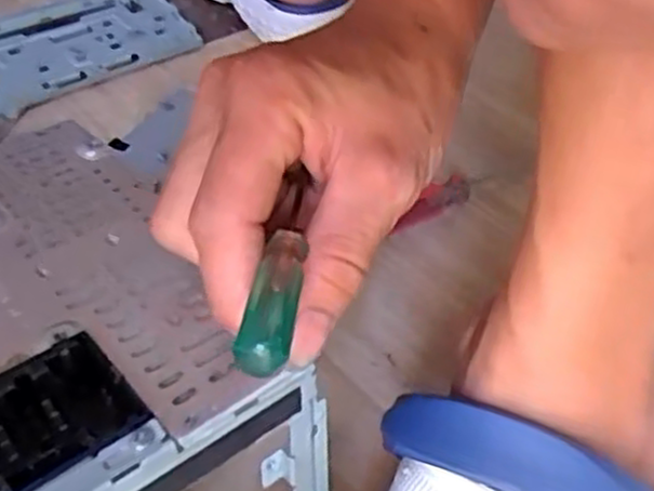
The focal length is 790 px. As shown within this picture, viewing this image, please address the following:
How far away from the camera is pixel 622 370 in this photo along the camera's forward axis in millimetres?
262

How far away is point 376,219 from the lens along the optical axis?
0.246 m

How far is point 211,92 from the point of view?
0.842 feet

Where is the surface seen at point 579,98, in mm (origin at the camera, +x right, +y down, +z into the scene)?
(64, -37, 188)

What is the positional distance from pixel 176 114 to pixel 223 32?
5.96 inches

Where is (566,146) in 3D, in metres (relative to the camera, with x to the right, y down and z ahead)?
(0.065, -0.027, 0.204)

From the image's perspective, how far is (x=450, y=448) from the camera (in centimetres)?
27.4

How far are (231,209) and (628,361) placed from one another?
0.463ft

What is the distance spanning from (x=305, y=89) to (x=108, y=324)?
98mm

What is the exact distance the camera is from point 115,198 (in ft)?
1.035

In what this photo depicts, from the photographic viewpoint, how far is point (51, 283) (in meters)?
0.281

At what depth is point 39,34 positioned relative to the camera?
69.8cm

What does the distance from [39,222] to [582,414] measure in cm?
20.8

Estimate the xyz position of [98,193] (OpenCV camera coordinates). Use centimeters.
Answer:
(-8.6, -2.2, 31.8)

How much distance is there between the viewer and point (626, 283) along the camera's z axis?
22.9 cm

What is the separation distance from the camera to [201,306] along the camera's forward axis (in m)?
0.270

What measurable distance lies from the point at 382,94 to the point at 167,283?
0.319ft

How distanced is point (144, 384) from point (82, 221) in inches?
3.34
